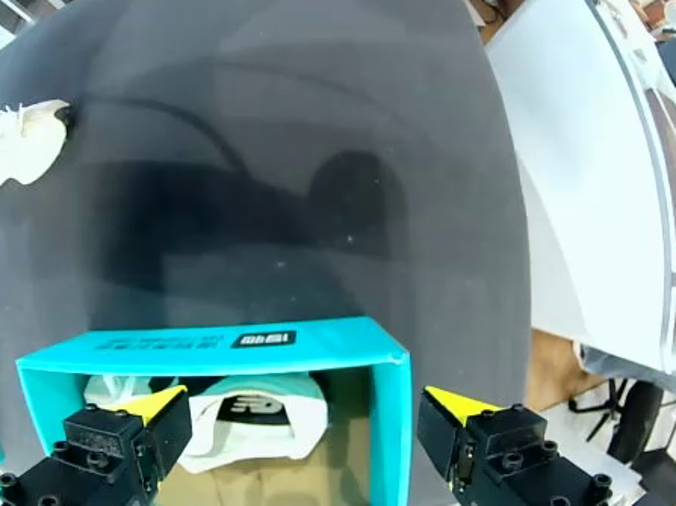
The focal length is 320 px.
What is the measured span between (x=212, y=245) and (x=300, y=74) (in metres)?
0.24

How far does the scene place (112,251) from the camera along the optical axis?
326 mm

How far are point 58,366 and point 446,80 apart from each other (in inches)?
21.72

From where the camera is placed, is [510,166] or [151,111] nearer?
[151,111]

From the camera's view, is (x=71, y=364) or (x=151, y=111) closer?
(x=71, y=364)

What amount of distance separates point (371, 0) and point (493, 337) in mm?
506

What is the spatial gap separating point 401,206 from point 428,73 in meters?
0.20

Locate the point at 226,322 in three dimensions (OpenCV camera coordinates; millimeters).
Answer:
(-126, 78, 339)

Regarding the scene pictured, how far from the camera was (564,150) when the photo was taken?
28.81 inches

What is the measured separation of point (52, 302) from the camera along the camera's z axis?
12.28 inches

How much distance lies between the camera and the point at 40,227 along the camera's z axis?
0.31m

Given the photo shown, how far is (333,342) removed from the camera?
0.26 meters

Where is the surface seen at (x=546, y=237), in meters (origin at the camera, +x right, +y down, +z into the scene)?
(0.692, -0.059, 0.895)

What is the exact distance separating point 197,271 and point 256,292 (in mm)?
73

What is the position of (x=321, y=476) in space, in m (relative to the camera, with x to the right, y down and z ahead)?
(-0.015, 0.291, 0.344)

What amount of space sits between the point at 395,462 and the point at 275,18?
540mm

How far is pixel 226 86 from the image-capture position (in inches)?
13.54

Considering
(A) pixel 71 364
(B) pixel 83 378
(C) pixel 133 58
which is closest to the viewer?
(A) pixel 71 364

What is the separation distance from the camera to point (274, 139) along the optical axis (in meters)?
0.35

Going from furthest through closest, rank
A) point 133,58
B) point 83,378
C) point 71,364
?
point 133,58, point 83,378, point 71,364

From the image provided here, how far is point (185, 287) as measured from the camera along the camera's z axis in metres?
0.34

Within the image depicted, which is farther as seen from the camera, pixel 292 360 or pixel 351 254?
pixel 351 254

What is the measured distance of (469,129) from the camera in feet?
1.23
